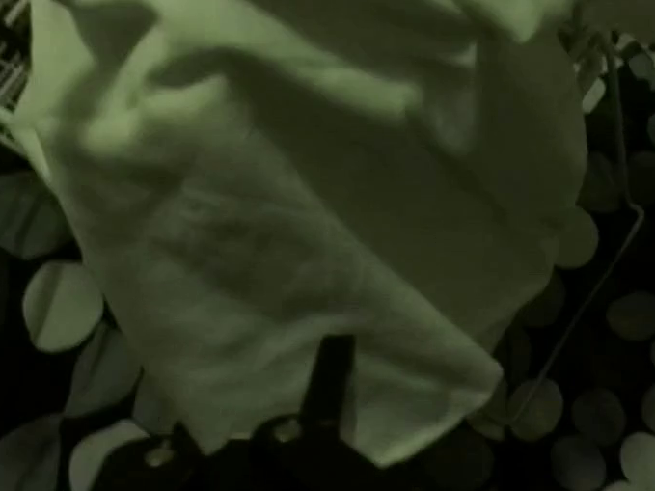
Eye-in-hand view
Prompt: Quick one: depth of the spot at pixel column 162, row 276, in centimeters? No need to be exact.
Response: 24 cm

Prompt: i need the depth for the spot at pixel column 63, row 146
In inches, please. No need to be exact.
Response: 9 in

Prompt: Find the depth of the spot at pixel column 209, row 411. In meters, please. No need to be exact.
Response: 0.25 m

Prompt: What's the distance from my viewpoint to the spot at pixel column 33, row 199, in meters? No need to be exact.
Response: 0.83 m

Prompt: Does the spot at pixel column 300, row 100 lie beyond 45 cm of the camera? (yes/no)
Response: no

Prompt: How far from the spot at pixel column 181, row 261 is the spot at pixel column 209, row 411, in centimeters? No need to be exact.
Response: 6 cm

